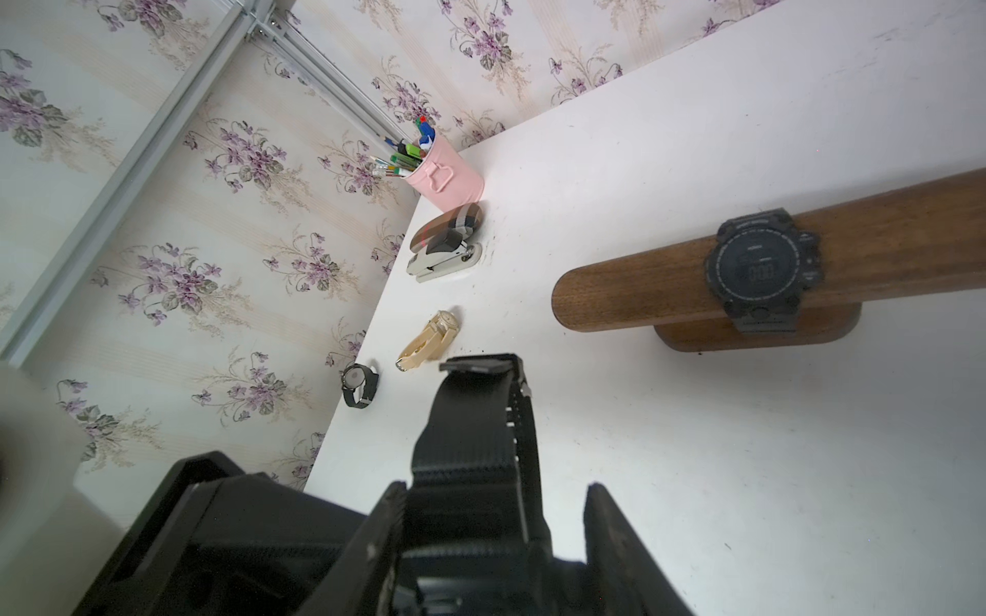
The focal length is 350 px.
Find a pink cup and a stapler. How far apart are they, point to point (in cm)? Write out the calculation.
Pink cup: at (443, 178), depth ≈ 55.7 cm
Stapler: at (443, 251), depth ≈ 52.4 cm
Gap in the image plane ≈ 11.5 cm
Depth gap = 55.7 - 52.4 = 3.3 cm
Total distance = √(gap in the image plane² + depth gap²) = √(11.5² + 3.3²) = 12.0 cm
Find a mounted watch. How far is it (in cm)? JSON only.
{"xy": [765, 257], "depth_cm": 19.1}
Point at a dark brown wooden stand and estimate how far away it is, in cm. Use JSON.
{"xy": [902, 240], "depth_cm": 16.6}
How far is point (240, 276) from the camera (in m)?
0.596
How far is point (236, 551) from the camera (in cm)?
9.6
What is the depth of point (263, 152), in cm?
61.8
